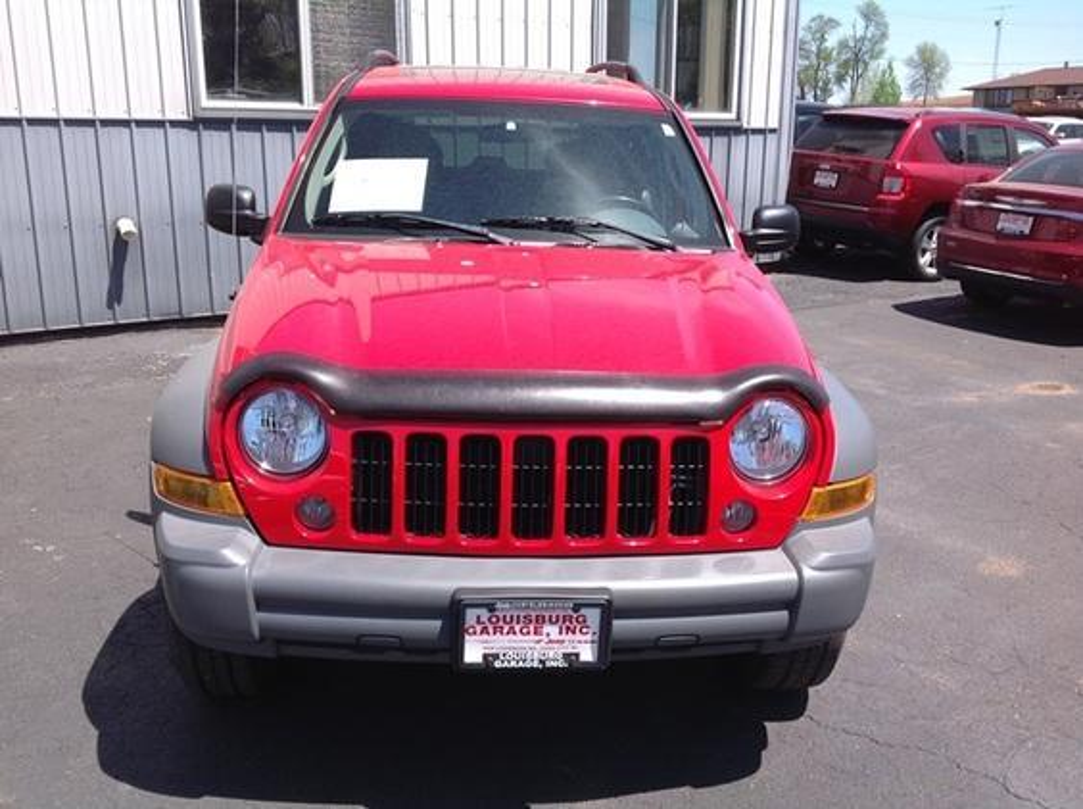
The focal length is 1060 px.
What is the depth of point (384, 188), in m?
3.81
